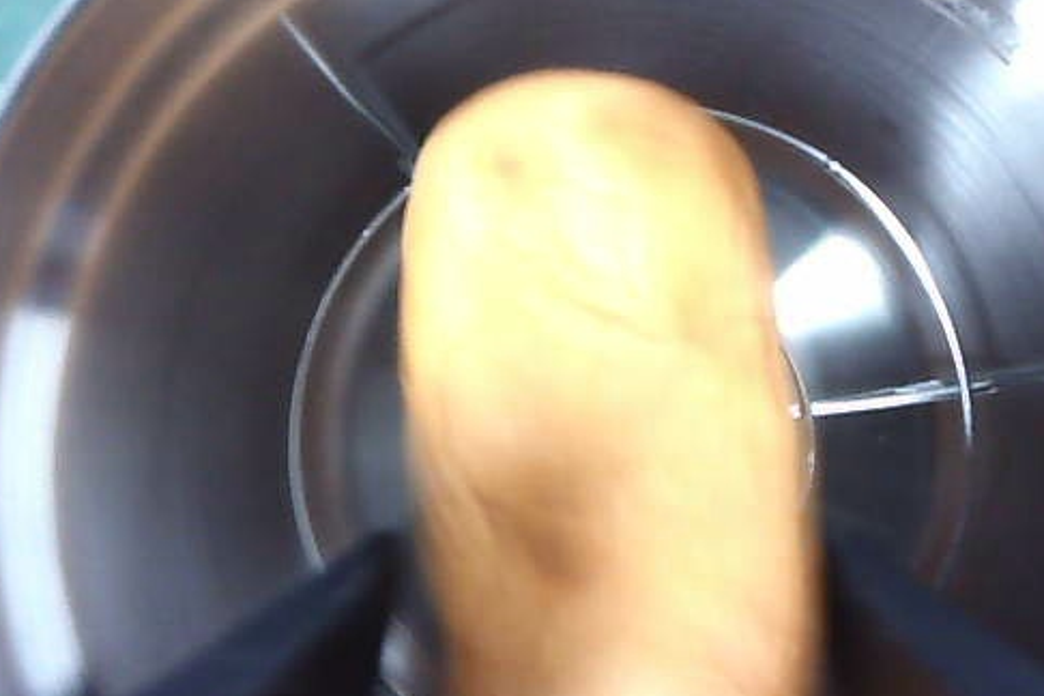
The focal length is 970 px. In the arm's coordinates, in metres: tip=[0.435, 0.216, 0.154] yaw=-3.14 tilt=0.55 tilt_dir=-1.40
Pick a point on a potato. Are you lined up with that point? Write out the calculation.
Potato: at (609, 450)
Spot straight below the gripper: (611, 562)
Gap right in the image ≈ 0.001 m
Gap up in the image ≈ 0.013 m
Image right, in the arm's axes = (cos(yaw), sin(yaw)) = (cos(-3.14), sin(-3.14)) = (-1.000, -0.002)
Image up, in the arm's axes = (-sin(yaw), cos(yaw)) = (0.002, -1.000)
Move = gap right × image right + gap up × image up = 0.001 × (-1.000, -0.002) + 0.013 × (0.002, -1.000) = (-0.001, -0.013) m
New position = tip + move = (0.435, 0.216) + (-0.001, -0.013) = (0.434, 0.203) m
Length of the move = √((-0.001)² + (-0.013)²) = 0.013 m
Lined up (within 0.02 m)? 0.013 < 0.02, so yes
